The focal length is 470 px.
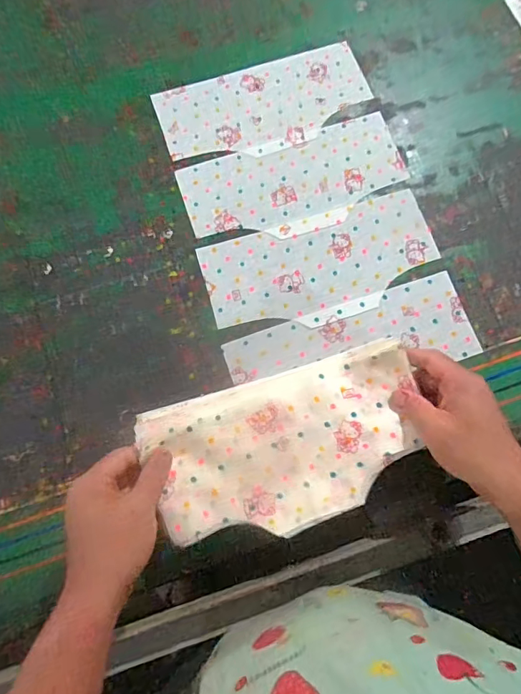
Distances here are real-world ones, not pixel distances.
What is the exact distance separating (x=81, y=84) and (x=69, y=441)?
490 mm

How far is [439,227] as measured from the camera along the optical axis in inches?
23.23

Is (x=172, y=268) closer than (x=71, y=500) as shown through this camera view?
No

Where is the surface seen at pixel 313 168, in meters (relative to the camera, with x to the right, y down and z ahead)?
(0.069, -0.232, 0.614)

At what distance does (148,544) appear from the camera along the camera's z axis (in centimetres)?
41.0

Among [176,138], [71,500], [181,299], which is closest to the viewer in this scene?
[71,500]

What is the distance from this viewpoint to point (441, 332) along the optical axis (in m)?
0.56

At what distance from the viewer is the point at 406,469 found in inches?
20.71

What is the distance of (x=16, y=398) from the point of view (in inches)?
20.88

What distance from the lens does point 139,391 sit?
1.757 feet

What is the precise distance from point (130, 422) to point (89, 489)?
12.2 centimetres

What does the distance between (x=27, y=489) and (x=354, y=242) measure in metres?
0.47

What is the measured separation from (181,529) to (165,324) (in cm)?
23.1

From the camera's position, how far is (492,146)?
0.62 metres

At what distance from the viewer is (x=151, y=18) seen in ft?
2.26

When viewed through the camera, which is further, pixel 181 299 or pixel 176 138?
pixel 176 138

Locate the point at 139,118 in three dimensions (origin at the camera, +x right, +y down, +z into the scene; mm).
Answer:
(-164, -309, 637)

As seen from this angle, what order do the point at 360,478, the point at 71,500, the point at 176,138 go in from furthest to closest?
1. the point at 176,138
2. the point at 360,478
3. the point at 71,500

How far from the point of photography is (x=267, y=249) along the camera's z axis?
583 millimetres

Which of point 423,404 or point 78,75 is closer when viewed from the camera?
point 423,404

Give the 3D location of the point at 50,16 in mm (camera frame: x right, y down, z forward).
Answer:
(-303, -477, 680)

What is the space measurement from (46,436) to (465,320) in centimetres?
49.7

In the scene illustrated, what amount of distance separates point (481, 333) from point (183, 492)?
1.258ft
